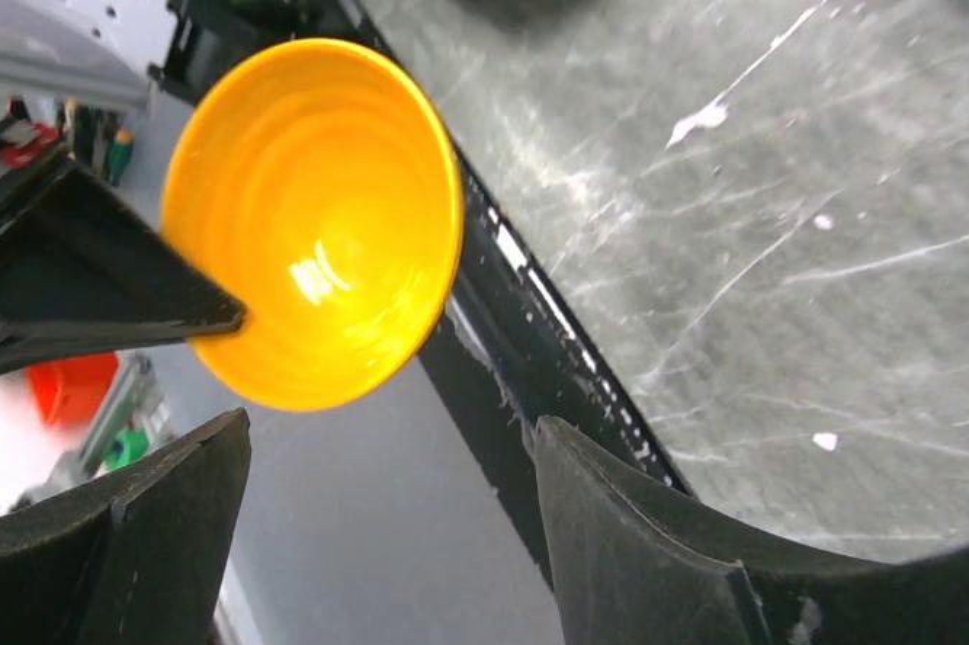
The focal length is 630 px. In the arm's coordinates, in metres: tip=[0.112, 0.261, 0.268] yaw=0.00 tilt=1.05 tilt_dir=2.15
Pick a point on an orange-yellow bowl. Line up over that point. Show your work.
Orange-yellow bowl: at (314, 189)
Going straight down, the gripper lands at: (733, 361)
Gap right in the image ≈ -0.093 m
Gap up in the image ≈ 0.073 m
Image right, in the arm's axes = (cos(yaw), sin(yaw)) = (cos(0.00), sin(0.00)) = (1.000, 0.000)
Image up, in the arm's axes = (-sin(yaw), cos(yaw)) = (0.000, 1.000)
Move = gap right · image right + gap up · image up = -0.093 · (1.000, 0.000) + 0.073 · (0.000, 1.000) = (-0.093, 0.073) m
New position = tip + move = (0.112, 0.261) + (-0.093, 0.073) = (0.019, 0.334) m
Distance to move = √((-0.093)² + 0.073²) = 0.118 m
Already lined up (within 0.02 m)? 0.118 ≥ 0.02, so no
